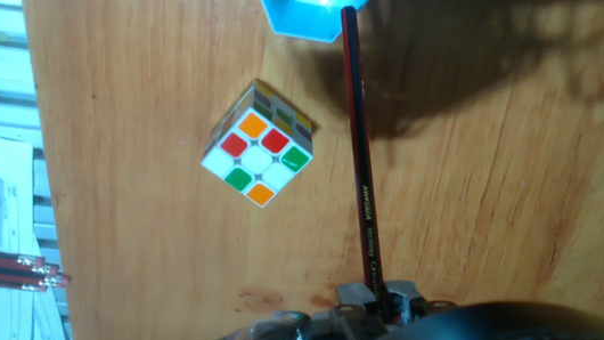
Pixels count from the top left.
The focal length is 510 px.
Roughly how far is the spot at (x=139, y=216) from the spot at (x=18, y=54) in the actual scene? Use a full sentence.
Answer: The actual distance between the spot at (x=139, y=216) and the spot at (x=18, y=54) is close to 15.3 centimeters.
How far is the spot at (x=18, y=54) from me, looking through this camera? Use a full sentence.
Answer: The distance between the lens and the spot at (x=18, y=54) is 36.5 centimeters.
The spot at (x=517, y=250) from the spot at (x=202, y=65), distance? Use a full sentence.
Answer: Measured point to point, the spot at (x=517, y=250) and the spot at (x=202, y=65) are 30.9 centimeters apart.
